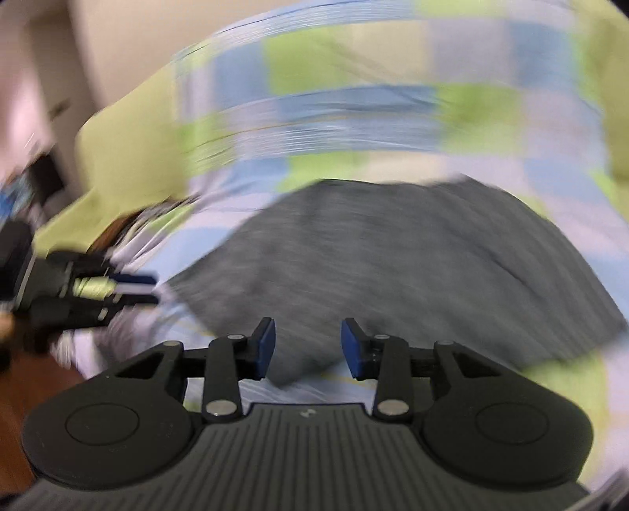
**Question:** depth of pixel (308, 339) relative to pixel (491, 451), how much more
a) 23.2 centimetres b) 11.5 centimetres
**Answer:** a

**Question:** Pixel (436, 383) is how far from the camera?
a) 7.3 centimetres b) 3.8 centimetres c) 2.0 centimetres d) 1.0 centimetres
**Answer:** a

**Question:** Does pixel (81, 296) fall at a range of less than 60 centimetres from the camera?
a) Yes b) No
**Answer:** a

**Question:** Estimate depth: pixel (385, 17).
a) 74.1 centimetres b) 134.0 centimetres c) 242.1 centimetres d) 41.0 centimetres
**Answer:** d

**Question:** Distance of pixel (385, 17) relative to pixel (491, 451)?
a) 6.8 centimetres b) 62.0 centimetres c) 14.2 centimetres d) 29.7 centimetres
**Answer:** b

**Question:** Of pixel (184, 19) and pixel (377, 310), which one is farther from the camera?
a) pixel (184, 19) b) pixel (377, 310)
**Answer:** a

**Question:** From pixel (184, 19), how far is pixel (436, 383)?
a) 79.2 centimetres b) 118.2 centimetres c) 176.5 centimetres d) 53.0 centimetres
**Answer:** b

